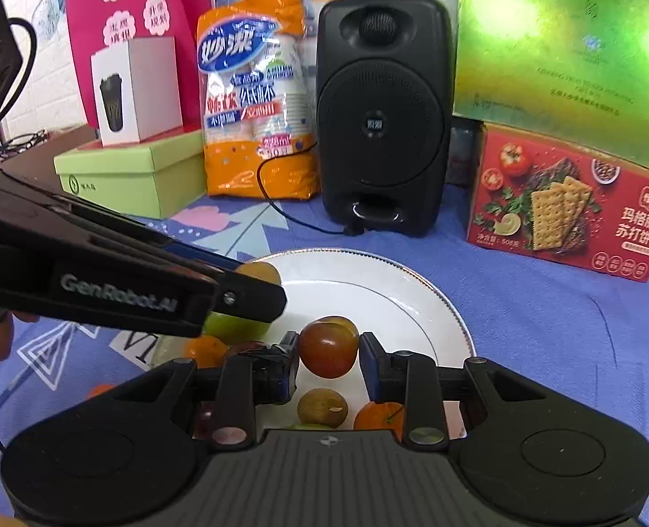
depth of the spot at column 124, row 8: 34.2 centimeters
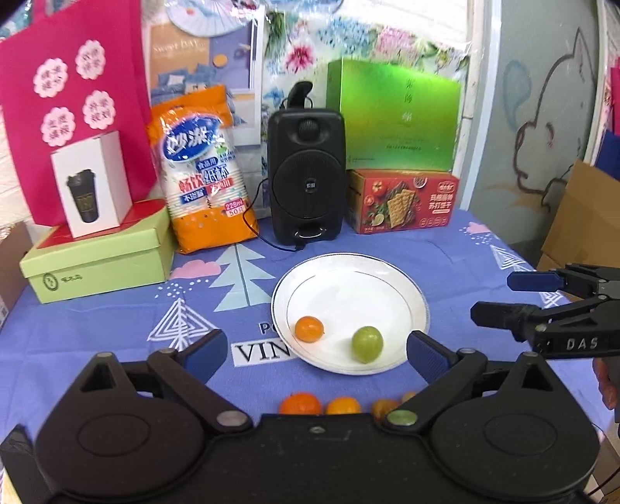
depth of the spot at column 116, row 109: 32.9 centimeters
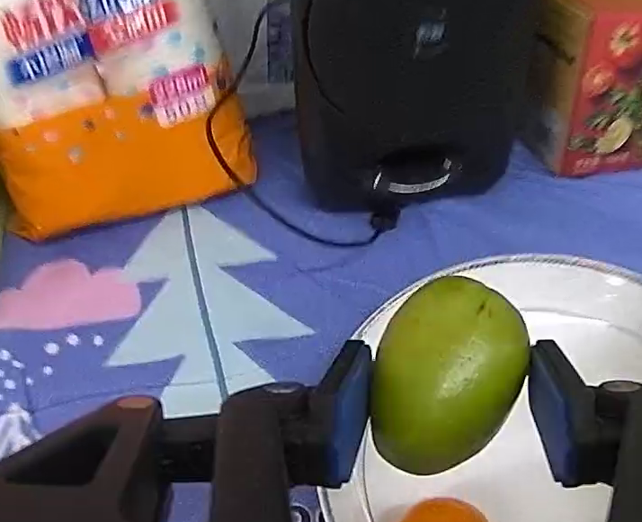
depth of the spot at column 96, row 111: 31.7 centimeters
